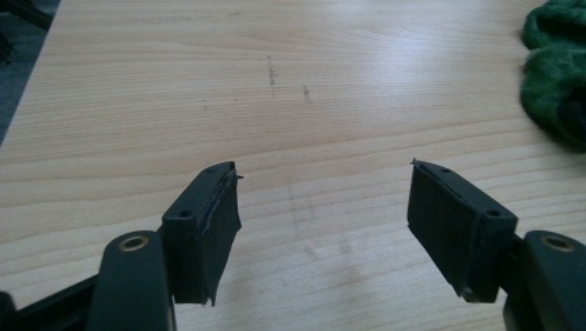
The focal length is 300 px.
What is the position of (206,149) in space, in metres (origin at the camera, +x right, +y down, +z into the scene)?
(-0.048, -0.009, 0.166)

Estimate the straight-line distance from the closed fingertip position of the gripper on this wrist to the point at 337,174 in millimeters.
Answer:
51

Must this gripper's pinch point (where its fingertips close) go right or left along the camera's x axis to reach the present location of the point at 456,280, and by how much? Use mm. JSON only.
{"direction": "right", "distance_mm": 33}

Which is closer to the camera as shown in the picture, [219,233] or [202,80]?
[219,233]

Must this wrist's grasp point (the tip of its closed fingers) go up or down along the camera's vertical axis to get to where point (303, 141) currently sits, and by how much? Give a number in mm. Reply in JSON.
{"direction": "up", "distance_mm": 22}

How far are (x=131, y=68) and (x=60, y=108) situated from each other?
4.9 centimetres

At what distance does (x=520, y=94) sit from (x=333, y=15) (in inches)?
5.88

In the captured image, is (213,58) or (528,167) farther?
(213,58)

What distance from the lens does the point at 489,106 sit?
0.198 m

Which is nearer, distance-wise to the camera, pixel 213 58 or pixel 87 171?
pixel 87 171

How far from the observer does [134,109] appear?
17.9 centimetres

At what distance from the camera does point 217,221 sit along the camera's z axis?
0.265 feet

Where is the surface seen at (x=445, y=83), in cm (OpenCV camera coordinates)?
(10.6, -5.7, 20.8)

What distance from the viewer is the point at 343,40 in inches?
8.93

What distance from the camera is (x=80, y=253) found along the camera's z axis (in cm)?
13.2

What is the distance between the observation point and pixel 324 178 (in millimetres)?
160

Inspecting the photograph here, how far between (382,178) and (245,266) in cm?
8.5

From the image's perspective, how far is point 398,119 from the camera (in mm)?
187

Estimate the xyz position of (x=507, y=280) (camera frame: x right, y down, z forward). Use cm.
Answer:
(4.9, 2.6, 6.8)

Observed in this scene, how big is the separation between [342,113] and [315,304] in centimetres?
11.1

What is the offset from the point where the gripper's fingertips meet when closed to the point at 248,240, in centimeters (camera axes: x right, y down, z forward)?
(-3.1, 2.8, 2.6)

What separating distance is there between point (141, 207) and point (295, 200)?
0.075 metres

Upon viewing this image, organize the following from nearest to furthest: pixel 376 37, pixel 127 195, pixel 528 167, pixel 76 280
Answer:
pixel 76 280 < pixel 127 195 < pixel 528 167 < pixel 376 37

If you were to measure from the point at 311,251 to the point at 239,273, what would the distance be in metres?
0.034

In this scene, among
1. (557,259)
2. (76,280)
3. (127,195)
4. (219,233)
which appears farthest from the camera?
(127,195)

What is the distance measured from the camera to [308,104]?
7.45 inches

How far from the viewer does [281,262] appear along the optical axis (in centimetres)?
13.5
